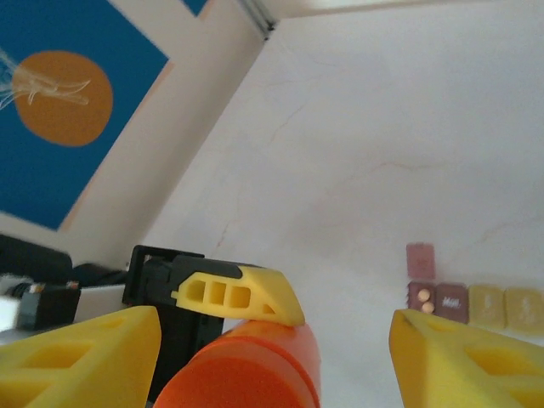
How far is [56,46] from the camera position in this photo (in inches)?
21.72

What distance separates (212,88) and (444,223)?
0.60 m

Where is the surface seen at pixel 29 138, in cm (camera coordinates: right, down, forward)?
(-40.9, -11.0, 56.2)

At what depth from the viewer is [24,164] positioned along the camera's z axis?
566mm

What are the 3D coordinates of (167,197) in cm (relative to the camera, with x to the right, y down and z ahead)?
(-22.7, -1.4, 74.2)

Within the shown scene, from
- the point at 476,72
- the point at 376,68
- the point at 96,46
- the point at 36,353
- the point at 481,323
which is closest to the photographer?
the point at 36,353

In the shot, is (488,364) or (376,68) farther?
(376,68)

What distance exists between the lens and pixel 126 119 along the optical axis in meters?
0.67

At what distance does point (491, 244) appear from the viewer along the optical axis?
0.35m

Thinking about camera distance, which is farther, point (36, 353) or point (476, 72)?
point (476, 72)

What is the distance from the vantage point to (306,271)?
0.46 meters

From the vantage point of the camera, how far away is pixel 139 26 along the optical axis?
63.5cm

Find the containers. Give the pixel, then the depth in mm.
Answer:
[466, 303], 321 mm

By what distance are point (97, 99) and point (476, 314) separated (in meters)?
0.67

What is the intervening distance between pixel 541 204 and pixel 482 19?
0.972 feet

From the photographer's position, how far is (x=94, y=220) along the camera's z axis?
67.8 centimetres

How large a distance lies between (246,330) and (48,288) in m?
0.09

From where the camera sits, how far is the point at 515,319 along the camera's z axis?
0.30m
